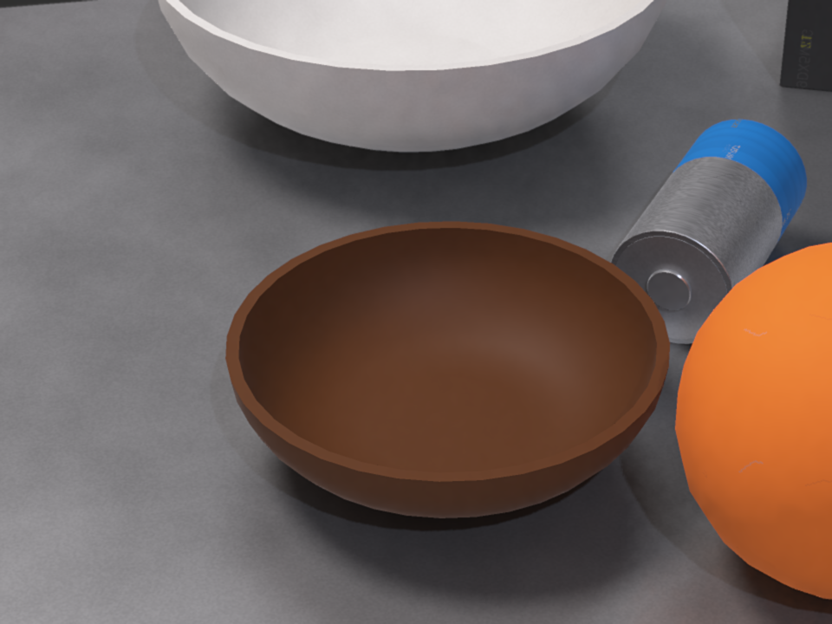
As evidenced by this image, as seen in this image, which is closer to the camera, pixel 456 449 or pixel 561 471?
pixel 561 471

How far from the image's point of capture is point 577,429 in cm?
48.4

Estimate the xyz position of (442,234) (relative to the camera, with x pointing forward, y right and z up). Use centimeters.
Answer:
(51.5, 0.7, 1.9)

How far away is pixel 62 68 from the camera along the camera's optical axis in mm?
646

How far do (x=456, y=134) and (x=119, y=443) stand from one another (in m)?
0.136

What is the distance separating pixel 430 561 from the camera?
455mm

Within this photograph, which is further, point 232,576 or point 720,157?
point 720,157

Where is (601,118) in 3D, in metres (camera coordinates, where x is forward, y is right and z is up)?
(0.616, 0.055, 0.058)

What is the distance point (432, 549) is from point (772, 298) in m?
0.096

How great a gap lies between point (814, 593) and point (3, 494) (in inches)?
7.28

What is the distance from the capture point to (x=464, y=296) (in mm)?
517

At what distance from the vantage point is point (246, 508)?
1.545ft

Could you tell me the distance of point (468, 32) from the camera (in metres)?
0.653

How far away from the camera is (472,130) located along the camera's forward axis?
564 mm

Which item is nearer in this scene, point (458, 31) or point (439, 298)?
point (439, 298)

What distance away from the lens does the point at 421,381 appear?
19.80 inches

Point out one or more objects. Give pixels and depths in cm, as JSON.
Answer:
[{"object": "battery", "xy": [713, 222], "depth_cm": 50.9}]

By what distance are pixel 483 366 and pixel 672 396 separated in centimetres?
4.7
